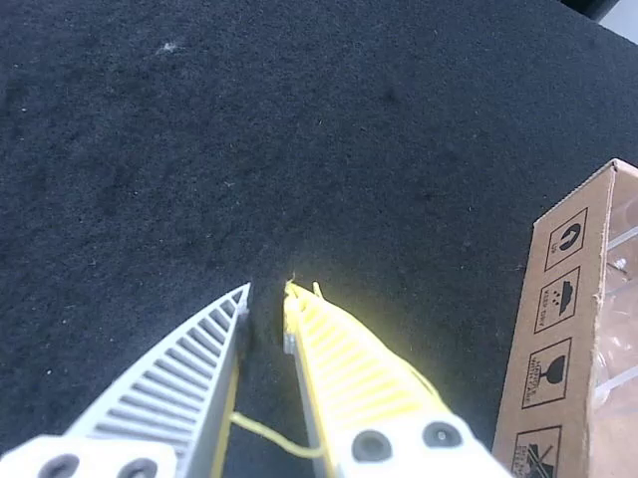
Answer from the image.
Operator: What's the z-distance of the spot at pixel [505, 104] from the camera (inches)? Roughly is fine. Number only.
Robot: 11
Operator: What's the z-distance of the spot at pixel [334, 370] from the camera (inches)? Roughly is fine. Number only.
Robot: 4
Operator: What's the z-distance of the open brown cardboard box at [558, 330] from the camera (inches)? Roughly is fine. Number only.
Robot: 6
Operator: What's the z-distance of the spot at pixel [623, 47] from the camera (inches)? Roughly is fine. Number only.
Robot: 13
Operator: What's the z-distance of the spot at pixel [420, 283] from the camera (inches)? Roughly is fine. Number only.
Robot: 8
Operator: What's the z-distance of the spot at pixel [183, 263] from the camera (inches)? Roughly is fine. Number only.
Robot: 7
